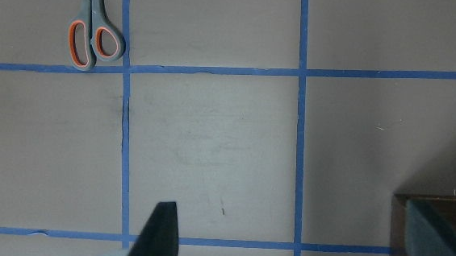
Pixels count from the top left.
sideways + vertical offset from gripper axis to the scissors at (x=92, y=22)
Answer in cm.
left by 24.2 centimetres / up by 9.3 centimetres
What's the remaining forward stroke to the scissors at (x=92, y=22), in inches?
14.2 inches
